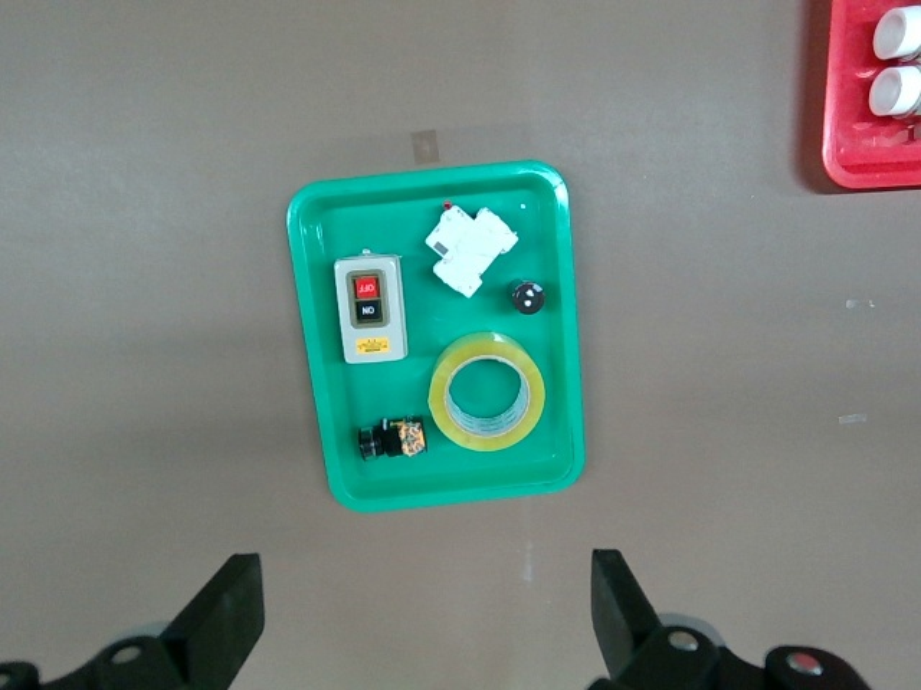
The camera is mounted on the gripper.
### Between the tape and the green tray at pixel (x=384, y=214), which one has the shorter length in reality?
the tape

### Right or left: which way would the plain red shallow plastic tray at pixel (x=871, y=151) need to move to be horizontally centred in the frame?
left

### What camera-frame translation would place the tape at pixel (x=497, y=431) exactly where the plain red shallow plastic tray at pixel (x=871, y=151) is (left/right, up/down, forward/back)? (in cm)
36.6cm to the right; 27.6cm up; 1.1cm back

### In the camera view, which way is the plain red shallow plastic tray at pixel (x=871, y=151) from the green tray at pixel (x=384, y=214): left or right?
right

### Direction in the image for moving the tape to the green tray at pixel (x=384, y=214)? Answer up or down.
up

